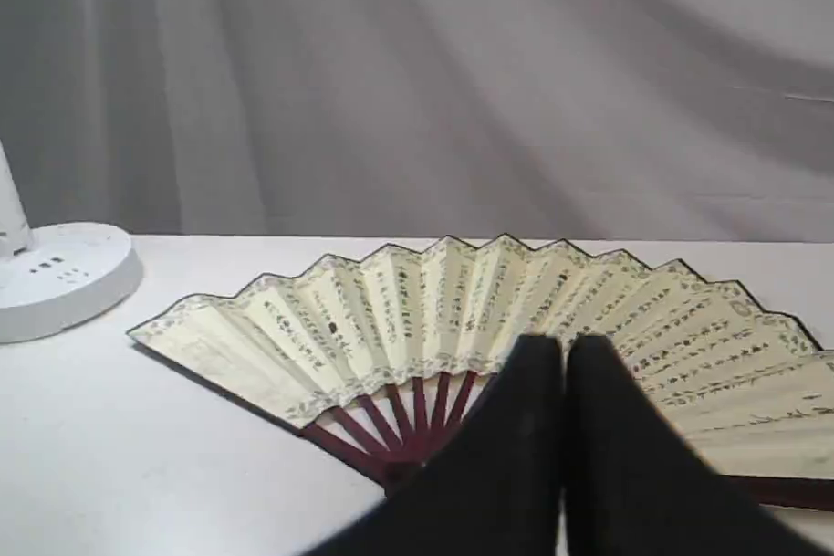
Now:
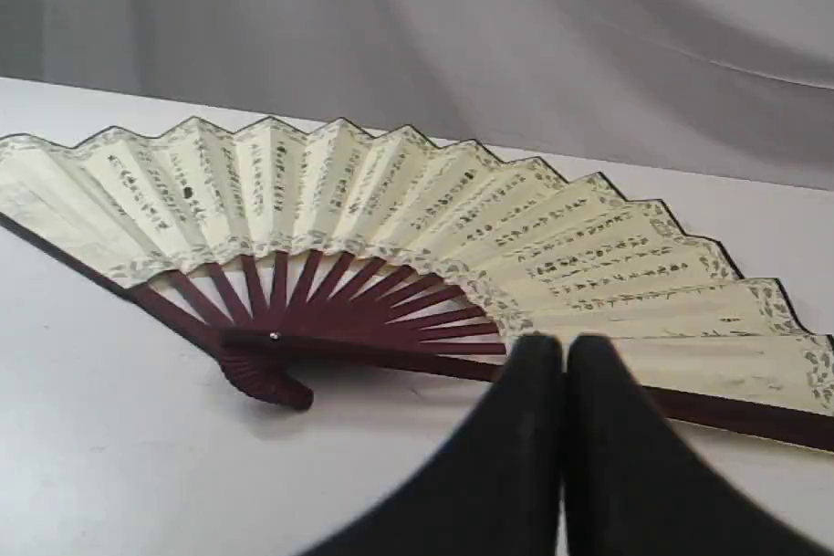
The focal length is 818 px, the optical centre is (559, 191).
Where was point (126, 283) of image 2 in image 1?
[299, 424]
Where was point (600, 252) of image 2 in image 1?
[688, 342]
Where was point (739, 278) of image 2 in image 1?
[818, 350]
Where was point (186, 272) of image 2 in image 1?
[344, 406]
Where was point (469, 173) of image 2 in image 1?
[563, 275]
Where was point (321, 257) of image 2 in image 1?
[450, 378]
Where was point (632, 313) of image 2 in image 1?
[721, 402]
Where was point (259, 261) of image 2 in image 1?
[400, 388]
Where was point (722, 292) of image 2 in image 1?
[801, 372]
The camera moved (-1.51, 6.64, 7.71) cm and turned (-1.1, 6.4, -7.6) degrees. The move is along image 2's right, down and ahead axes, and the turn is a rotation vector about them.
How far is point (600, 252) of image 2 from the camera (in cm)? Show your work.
Same point in image 1: (688, 342)
Lens distortion: small
With the camera's turn undone = (688, 342) rotated by (1.1, -6.4, 7.6) degrees = (576, 334)
Parallax in y = 334 - 252 = 82 px
Pixels from centre = 334 - 191 = 143 px
Depth = (focal length * move down - pixels from centre * move ahead) / parallax = (818 * 6.64 - 143 * 7.71) / 82 = (5431.52 - 1102.53) / 82 = 4328.99 / 82 = 52.8 cm
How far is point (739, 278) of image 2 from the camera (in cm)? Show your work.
Same point in image 1: (818, 350)
Lens distortion: small
With the camera's turn undone = (818, 350) rotated by (1.1, -6.4, 7.6) degrees = (699, 356)
Parallax in y = 356 - 278 = 78 px
Pixels from centre = 356 - 191 = 165 px
Depth = (focal length * move down - pixels from centre * move ahead) / parallax = (818 * 6.64 - 165 * 7.71) / 78 = (5431.52 - 1272.15) / 78 = 4159.37 / 78 = 53.3 cm
